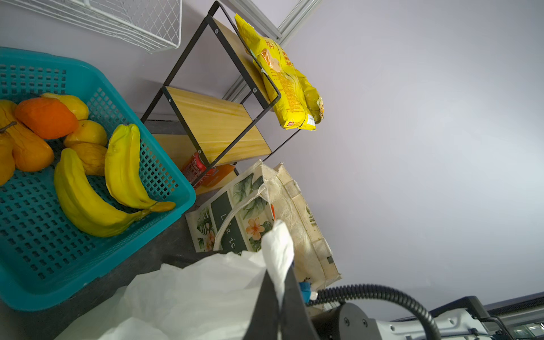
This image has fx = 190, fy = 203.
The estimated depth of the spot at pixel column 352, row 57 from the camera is 61.1 centimeters.
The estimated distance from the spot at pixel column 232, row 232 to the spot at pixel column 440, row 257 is 64.4 centimeters.
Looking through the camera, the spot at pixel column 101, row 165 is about 36.2 centimeters away.
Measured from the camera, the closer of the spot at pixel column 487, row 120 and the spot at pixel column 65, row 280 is the spot at pixel column 65, row 280.
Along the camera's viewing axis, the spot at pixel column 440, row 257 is 59.2 centimeters out.
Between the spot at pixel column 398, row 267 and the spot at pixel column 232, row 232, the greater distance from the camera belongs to the spot at pixel column 398, row 267.
